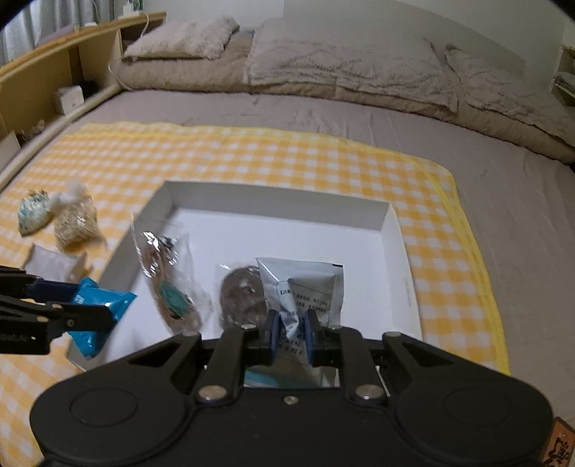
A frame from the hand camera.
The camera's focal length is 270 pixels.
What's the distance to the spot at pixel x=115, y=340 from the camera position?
Somewhere near 23.3 cm.
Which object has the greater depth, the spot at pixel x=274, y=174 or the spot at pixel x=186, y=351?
The spot at pixel x=274, y=174 sits farther back.
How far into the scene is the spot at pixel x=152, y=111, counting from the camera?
About 61.9 cm.
